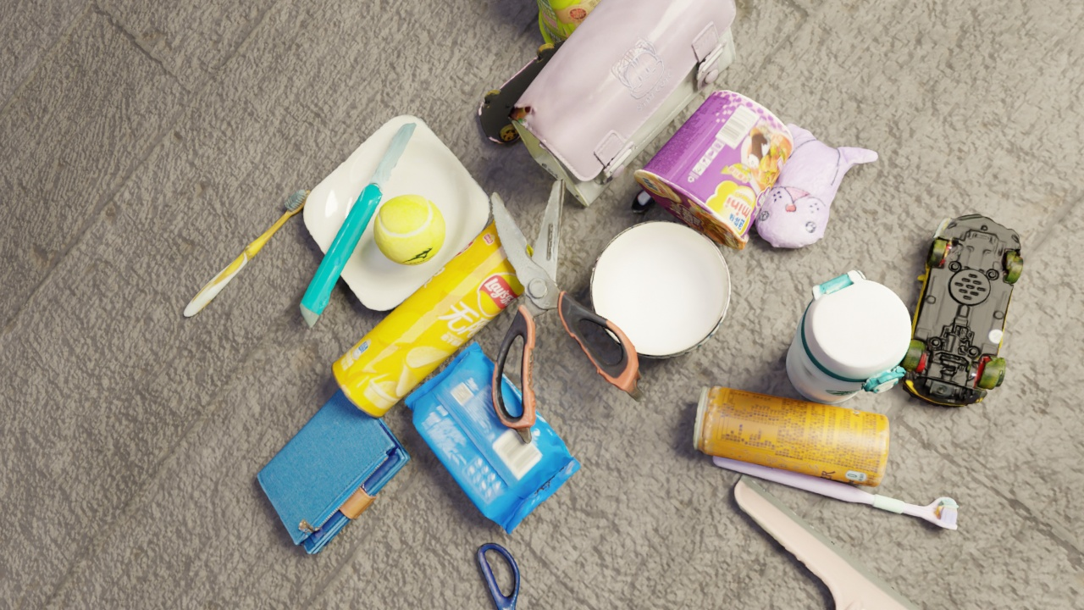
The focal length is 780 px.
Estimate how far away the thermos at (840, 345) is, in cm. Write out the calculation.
Edge pixels: (848, 271), (848, 398)
Actual span across the line of sight ≈ 9.0 cm
Apparent span = 398 − 271 = 127 px
Distance = focal length × actual span / apparent span = 780 × 9.0 / 127 = 55.3 cm
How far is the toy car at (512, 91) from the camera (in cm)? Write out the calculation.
Edge pixels: (546, 43), (499, 144)
Actual span across the line of sight ≈ 10.8 cm
Apparent span = √((546 − 499)² + (144 − 43)²) = 111 px
Distance = focal length × actual span / apparent span = 780 × 10.8 / 111 = 75.9 cm
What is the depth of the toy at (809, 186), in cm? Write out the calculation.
Edge pixels: (811, 134), (774, 247)
Actual span across the line of sight ≈ 10.2 cm
Apparent span = √((811 − 774)² + (247 − 134)²) = 119 px
Distance = focal length × actual span / apparent span = 780 × 10.2 / 119 = 66.9 cm
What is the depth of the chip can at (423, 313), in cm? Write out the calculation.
Edge pixels: (345, 396), (505, 253)
Actual span across the line of sight ≈ 20.0 cm
Apparent span = √((505 − 345)² + (396 − 253)²) = 215 px
Distance = focal length × actual span / apparent span = 780 × 20.0 / 215 = 72.6 cm
